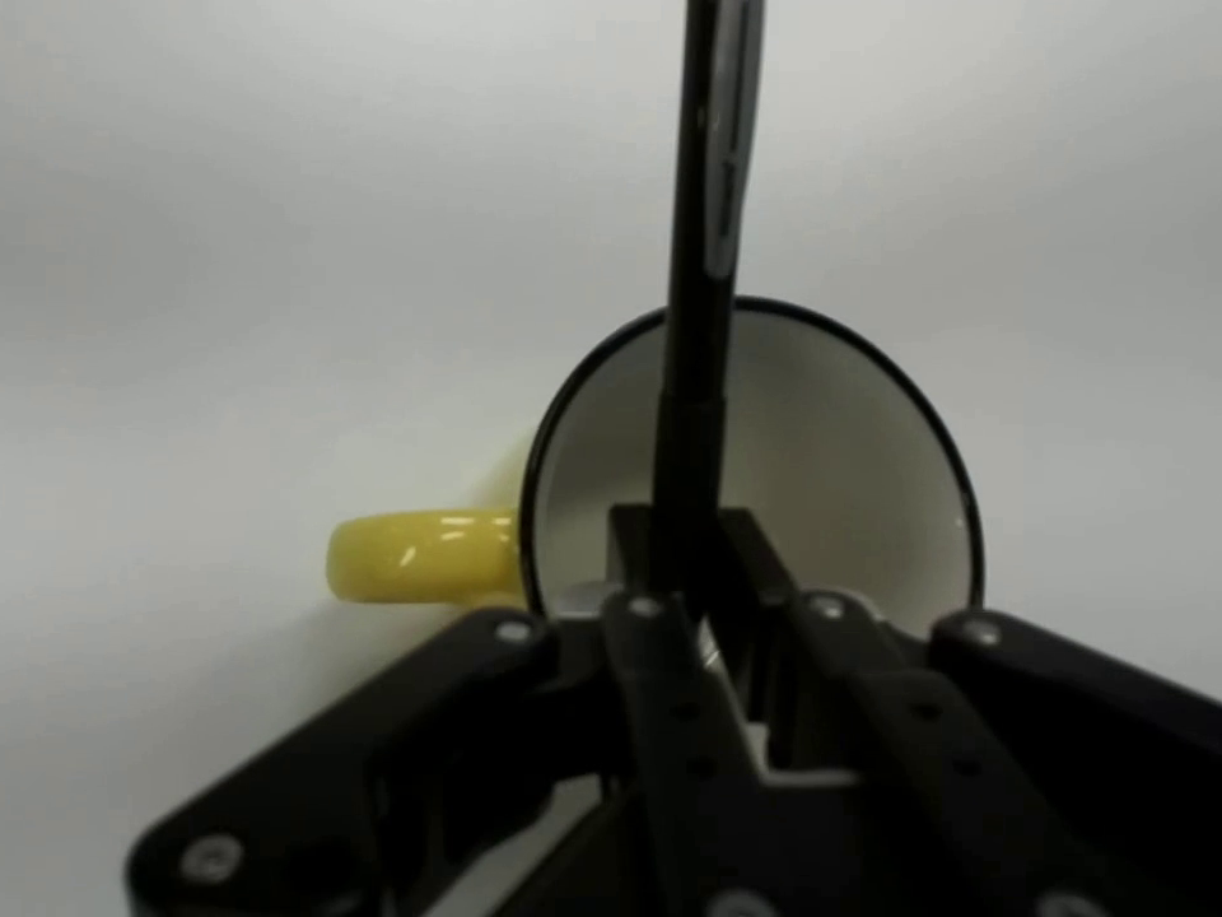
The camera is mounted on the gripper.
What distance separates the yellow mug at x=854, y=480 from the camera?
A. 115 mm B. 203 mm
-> B
